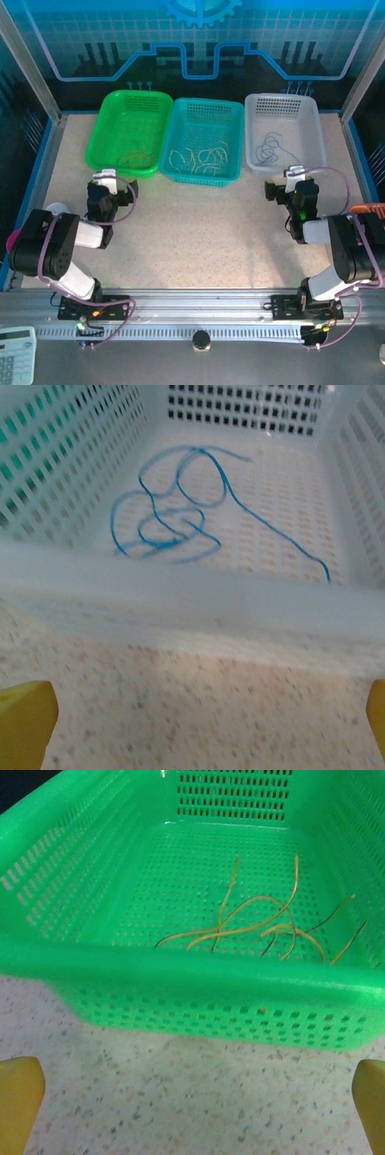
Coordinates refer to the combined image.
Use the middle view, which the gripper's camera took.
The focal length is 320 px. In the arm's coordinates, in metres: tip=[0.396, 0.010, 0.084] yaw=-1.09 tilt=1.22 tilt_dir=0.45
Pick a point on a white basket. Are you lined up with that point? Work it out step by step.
White basket: pixel (188, 597)
Spot straight below the gripper: (197, 761)
Offset right in the image ≈ -0.009 m
Offset up in the image ≈ 0.011 m
Image right, in the arm's axes = (cos(yaw), sin(yaw)) = (cos(-1.09), sin(-1.09)) = (0.462, -0.887)
Image up, in the arm's axes = (-sin(yaw), cos(yaw)) = (0.887, 0.462)
Move = offset right · image right + offset up · image up = -0.009 · (0.462, -0.887) + 0.011 · (0.887, 0.462) = (0.006, 0.013) m
Target = tip + move = (0.396, 0.010) + (0.006, 0.013) = (0.402, 0.023) m
Length of the move = √(0.006² + 0.013²) = 0.014 m
Lined up (within 0.02 m)? 0.014 < 0.02, so yes
